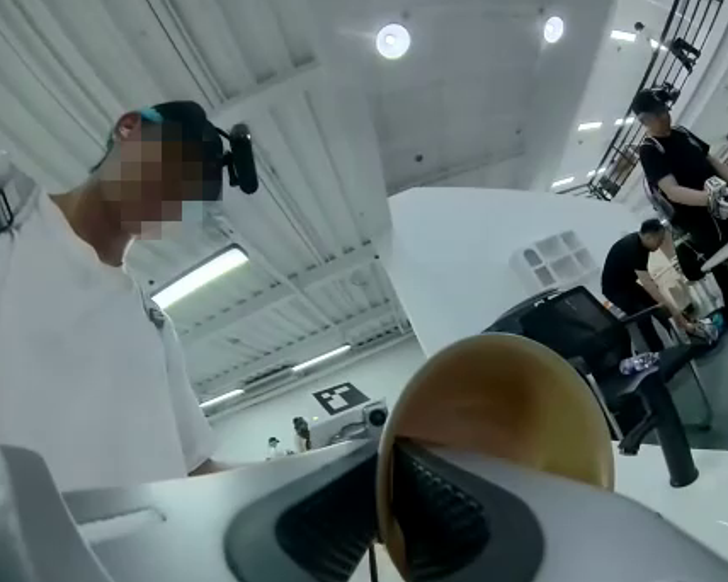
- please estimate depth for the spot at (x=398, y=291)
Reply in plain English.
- Its depth is about 7.6 ft.
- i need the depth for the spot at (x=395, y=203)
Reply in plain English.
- Roughly 12.0 ft.
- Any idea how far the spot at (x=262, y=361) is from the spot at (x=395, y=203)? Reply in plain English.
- About 12.3 ft apart.
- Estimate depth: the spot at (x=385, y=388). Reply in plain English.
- About 16.7 ft.
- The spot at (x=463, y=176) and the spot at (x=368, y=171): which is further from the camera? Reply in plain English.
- I'd go with the spot at (x=463, y=176).
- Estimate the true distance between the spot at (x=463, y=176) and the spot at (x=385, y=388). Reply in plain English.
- 19.3 ft or so.
